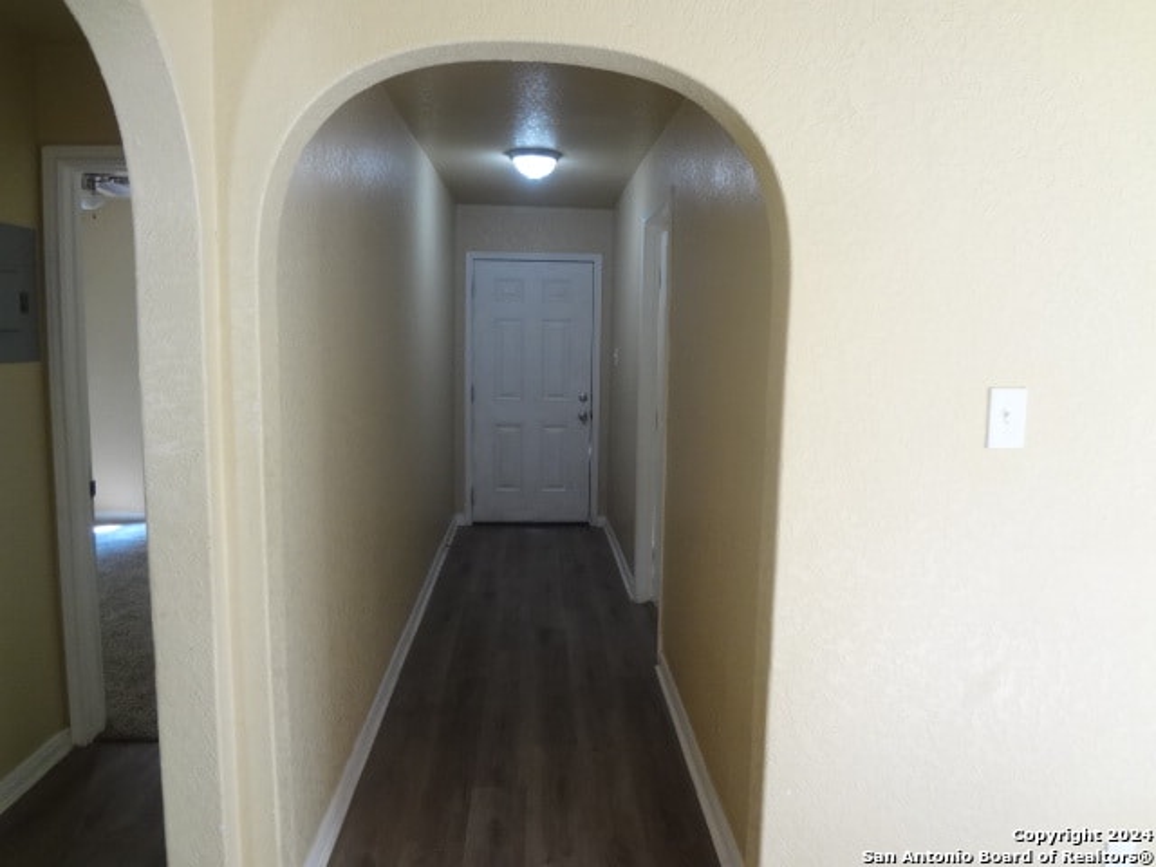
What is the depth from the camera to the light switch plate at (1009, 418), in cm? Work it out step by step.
Opposite edges: (1008, 387), (1006, 449)
Real size across the line of sight ≈ 12.3 cm
Apparent size = √((1008 - 1006)² + (449 - 387)²) = 62 px
Focal length ≈ 840 px
Distance = focal length · real size / apparent size = 840 · 12.3 / 62 = 166.6 cm
